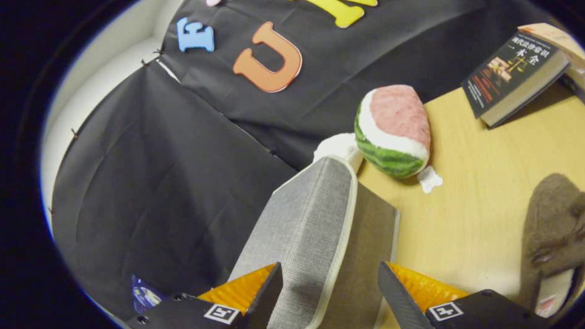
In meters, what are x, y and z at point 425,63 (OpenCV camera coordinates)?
(0.382, -0.380, 0.432)

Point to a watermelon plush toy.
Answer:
(395, 130)

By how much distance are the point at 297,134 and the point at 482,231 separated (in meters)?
0.88

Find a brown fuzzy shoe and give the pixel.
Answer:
(555, 235)

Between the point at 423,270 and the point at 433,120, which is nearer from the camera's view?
the point at 423,270

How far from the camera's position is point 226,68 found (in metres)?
0.86

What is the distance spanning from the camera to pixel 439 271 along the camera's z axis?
15.8 centimetres

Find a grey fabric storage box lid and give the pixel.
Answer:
(306, 241)

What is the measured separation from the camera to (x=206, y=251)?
2.983 ft

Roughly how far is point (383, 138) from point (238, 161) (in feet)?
2.88

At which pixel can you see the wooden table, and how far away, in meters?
(478, 210), 0.168 meters

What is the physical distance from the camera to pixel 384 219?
26.5 centimetres

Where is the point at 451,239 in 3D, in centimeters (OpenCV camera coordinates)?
(20.3, 11.3, 17.9)

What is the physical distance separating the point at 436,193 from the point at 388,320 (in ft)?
0.80

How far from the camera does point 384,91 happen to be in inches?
15.48

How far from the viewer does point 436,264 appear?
171 mm

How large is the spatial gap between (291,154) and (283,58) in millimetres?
579

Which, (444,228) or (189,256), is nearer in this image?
(444,228)

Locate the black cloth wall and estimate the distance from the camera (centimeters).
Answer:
(171, 186), 93.1 centimeters

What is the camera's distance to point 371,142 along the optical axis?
1.090ft

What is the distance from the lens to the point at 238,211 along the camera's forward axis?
1001mm

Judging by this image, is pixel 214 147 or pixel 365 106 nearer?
pixel 365 106
